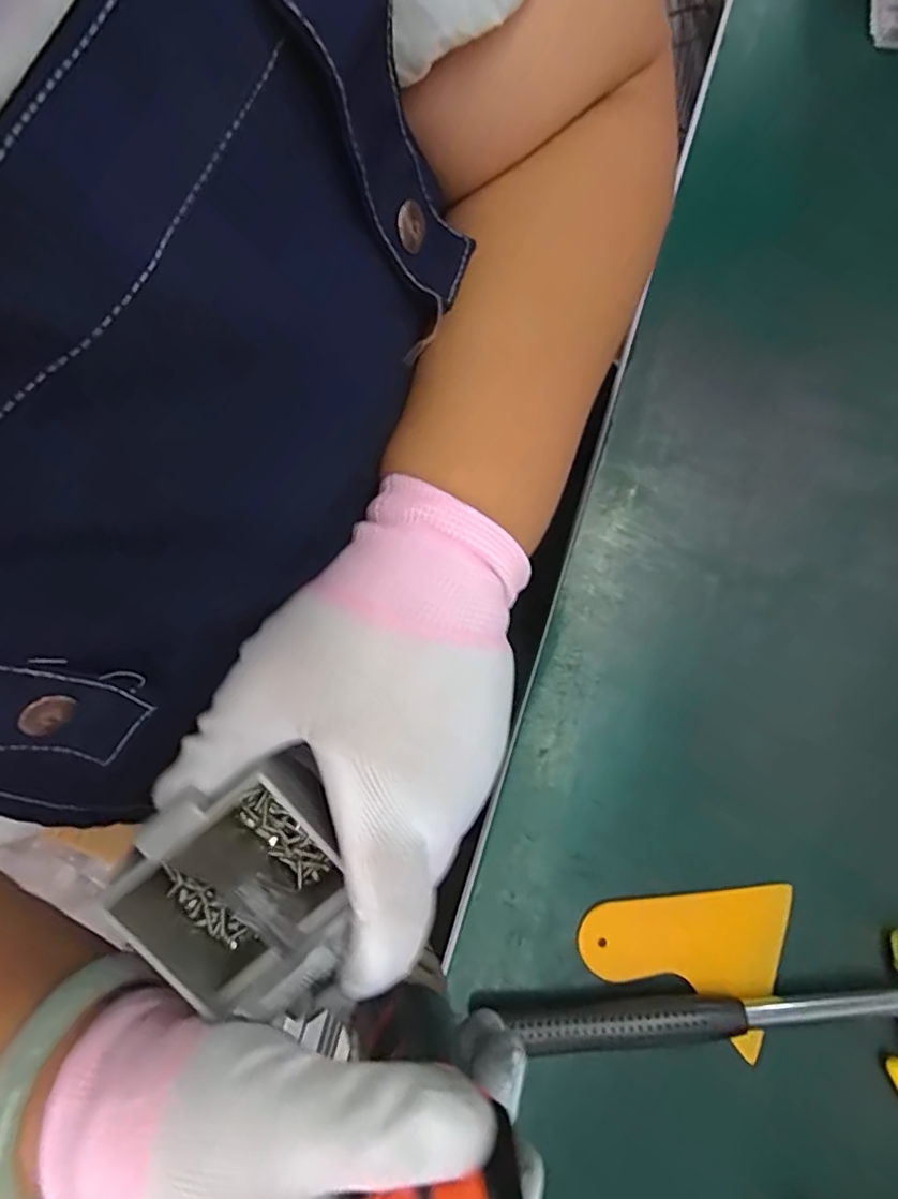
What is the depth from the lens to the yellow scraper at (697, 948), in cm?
31.5
